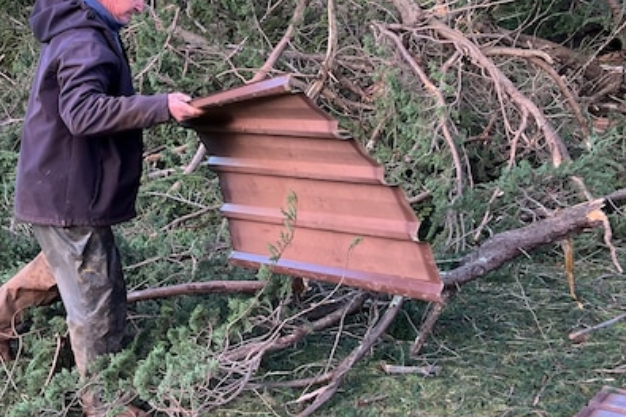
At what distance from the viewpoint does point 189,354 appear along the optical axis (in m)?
2.96

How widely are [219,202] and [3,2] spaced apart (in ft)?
11.1

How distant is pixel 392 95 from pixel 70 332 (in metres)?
2.66

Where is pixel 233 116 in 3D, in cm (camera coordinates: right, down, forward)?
(-27, -32, 296)

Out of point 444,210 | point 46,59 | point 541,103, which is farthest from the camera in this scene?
point 541,103

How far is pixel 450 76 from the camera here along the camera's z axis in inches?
215

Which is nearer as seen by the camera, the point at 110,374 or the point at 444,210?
the point at 110,374

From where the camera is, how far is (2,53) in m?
7.71

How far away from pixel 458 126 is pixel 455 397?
2578mm

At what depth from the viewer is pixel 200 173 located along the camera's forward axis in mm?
5285

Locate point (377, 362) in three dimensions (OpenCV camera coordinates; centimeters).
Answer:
(27, 62, 363)

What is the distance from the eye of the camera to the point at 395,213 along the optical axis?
113 inches

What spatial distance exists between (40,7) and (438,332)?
2207 mm

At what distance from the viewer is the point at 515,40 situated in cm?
649

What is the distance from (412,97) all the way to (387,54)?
50 centimetres

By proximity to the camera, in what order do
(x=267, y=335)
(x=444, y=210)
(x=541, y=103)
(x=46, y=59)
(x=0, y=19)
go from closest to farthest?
1. (x=46, y=59)
2. (x=267, y=335)
3. (x=444, y=210)
4. (x=541, y=103)
5. (x=0, y=19)

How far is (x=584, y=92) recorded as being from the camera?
6.68 meters

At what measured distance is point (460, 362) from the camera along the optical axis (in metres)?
3.67

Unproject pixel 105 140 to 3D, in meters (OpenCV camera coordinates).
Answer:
(-0.70, -0.23, 2.90)

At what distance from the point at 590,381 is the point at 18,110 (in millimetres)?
4846

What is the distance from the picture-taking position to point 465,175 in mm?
5170

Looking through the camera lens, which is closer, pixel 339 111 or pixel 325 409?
pixel 325 409
